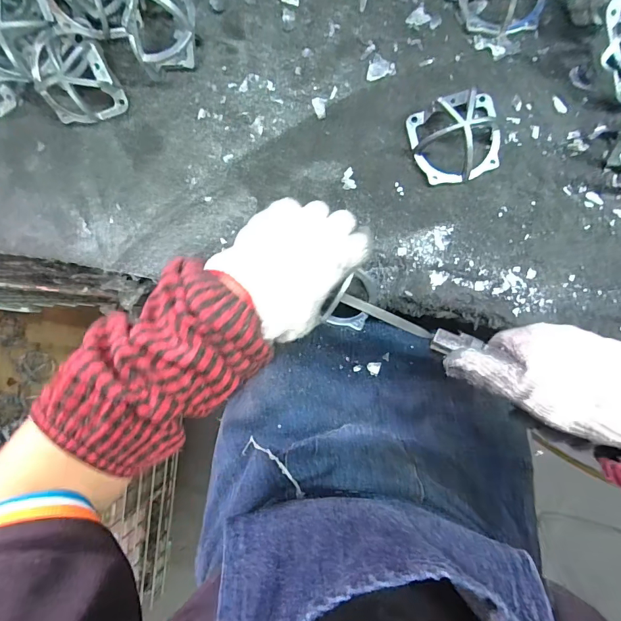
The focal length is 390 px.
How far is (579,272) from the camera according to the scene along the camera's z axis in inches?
14.77

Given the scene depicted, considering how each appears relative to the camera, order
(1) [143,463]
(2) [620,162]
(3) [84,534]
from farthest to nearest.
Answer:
(2) [620,162] → (1) [143,463] → (3) [84,534]

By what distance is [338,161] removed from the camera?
0.398 meters

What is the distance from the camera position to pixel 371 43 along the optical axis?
1.298 feet

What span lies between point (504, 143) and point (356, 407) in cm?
31.5

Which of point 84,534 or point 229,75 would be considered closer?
point 84,534

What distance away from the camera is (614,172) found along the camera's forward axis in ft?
1.202

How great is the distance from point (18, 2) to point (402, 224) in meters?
0.439

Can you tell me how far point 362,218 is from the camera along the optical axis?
401 mm

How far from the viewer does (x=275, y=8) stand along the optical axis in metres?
0.407

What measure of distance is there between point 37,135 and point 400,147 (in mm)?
395

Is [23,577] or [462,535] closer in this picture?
[23,577]

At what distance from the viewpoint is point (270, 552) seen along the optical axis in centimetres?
22.7

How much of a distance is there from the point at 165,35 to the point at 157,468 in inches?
35.09

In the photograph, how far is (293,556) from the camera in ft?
0.723

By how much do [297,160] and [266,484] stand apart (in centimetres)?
32.9

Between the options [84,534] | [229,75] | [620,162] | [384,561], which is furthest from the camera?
[229,75]

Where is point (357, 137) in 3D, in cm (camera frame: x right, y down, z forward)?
(4.8, -17.6, 39.4)

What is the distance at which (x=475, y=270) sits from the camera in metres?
0.386

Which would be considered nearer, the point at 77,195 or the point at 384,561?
the point at 384,561

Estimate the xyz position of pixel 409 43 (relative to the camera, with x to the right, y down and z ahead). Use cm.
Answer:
(10.0, -27.0, 39.2)

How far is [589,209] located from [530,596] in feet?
1.089

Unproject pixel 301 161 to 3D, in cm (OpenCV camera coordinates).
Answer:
(-0.9, -15.5, 40.1)
